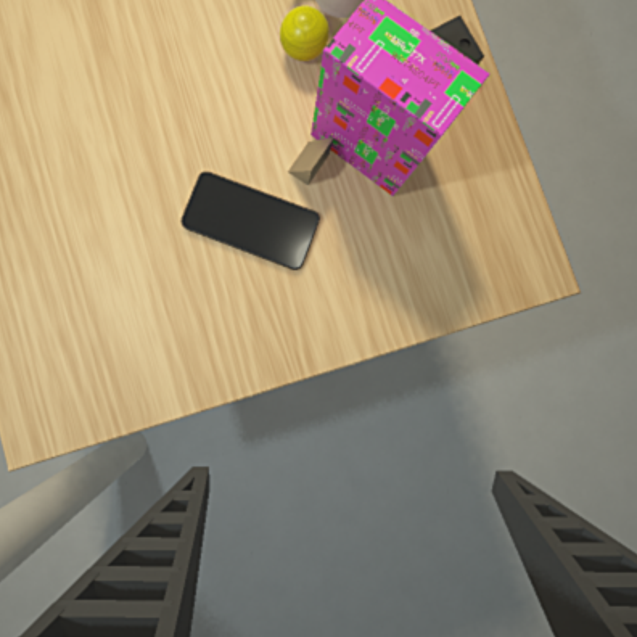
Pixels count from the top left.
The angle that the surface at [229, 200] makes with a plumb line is 90°.
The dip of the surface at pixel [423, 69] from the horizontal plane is 0°.
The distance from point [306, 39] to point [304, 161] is 0.132 m.
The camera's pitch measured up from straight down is 5°.
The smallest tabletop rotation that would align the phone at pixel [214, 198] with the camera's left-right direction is 21°.
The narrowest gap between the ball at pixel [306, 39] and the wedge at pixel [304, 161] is 0.091 m.
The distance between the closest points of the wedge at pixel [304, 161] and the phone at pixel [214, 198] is 0.027 m.
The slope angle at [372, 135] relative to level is 90°.
